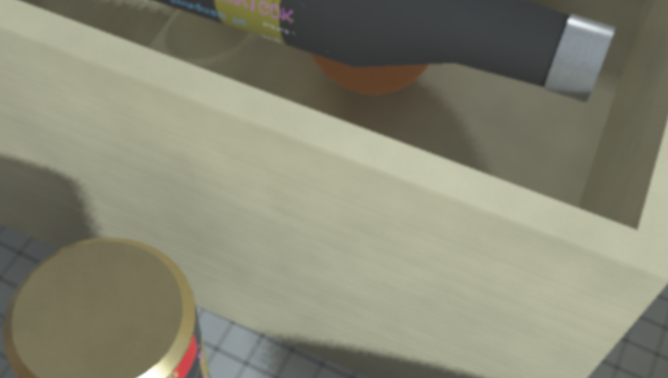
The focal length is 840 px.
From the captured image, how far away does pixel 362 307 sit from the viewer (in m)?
0.353

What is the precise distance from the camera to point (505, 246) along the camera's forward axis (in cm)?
27.6

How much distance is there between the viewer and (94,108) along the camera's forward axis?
1.032ft

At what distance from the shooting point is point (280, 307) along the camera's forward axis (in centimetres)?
38.7

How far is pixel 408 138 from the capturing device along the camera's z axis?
0.490 meters

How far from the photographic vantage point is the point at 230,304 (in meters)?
0.407

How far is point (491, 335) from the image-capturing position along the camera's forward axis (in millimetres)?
327

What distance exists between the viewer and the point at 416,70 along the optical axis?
469 millimetres

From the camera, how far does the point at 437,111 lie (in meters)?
0.503
